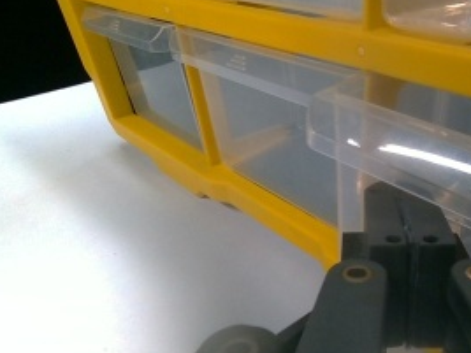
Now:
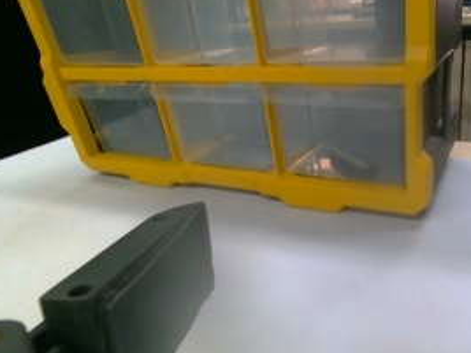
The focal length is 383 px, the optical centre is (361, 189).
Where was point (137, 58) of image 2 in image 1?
out of view
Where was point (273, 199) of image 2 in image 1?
hidden
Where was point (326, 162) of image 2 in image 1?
hidden
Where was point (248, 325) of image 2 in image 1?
out of view
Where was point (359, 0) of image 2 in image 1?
out of view
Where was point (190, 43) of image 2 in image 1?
out of view
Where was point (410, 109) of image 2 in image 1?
out of view
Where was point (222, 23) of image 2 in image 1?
out of view
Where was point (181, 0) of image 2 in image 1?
out of view
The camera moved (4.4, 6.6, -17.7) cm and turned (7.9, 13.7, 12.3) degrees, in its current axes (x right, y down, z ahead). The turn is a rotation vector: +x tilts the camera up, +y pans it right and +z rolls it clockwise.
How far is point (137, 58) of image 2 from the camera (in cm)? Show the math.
Match in image 1: out of view, so can't triangulate
Depth by eye ≈ 34.6 cm
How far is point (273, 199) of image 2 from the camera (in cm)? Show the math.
Match in image 1: hidden, so can't triangulate
Depth by eye ≈ 35.1 cm
